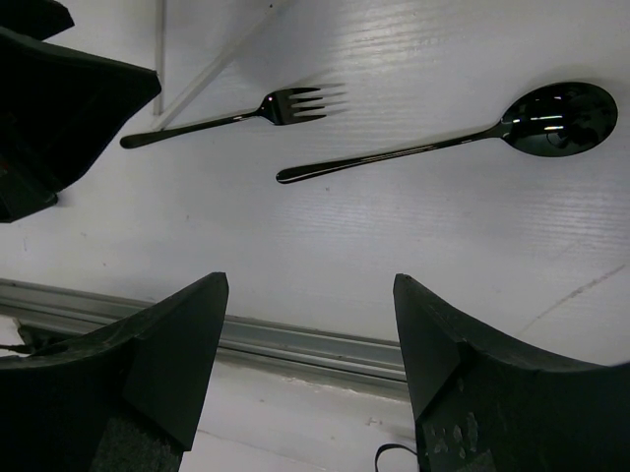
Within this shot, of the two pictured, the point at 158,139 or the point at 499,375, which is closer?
the point at 499,375

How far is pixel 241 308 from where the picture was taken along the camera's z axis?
1.258 feet

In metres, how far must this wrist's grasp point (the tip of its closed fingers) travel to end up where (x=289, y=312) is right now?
0.22

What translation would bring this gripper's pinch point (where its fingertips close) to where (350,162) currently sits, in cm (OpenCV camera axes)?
(2.5, -6.8, 12.0)

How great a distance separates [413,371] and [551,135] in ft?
0.51

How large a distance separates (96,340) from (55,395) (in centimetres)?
2.8

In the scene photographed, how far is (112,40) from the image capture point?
300 mm

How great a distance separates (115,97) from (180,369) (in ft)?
0.49

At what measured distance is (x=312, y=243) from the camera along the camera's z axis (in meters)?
0.31

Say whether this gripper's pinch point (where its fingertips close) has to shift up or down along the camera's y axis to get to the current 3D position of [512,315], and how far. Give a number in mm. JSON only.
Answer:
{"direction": "down", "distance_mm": 40}

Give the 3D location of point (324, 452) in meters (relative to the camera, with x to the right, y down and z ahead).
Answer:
(0.001, 0.248, 0.433)

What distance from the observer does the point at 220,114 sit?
293 mm

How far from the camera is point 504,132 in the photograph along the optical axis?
217mm

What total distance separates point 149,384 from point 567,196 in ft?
0.78

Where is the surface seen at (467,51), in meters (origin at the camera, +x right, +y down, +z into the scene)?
(0.080, -0.101, 0.214)

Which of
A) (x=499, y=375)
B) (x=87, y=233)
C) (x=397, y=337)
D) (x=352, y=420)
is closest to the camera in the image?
(x=499, y=375)

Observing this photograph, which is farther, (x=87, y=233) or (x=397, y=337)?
(x=87, y=233)

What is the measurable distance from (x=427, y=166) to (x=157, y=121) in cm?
21.9

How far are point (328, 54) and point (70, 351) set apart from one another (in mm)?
223

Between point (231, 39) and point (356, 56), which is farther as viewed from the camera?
point (231, 39)

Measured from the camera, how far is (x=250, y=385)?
1.387 feet

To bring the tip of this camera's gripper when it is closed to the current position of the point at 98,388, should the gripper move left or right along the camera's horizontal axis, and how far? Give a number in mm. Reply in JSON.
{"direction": "left", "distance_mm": 33}

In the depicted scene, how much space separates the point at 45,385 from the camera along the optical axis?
0.177 ft

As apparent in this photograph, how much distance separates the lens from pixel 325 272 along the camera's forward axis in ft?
1.06

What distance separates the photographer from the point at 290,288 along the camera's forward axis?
13.58 inches

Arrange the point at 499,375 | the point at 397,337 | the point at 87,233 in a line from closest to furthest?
the point at 499,375 → the point at 397,337 → the point at 87,233

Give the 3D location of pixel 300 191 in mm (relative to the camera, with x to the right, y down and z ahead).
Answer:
(-17, -32, 296)
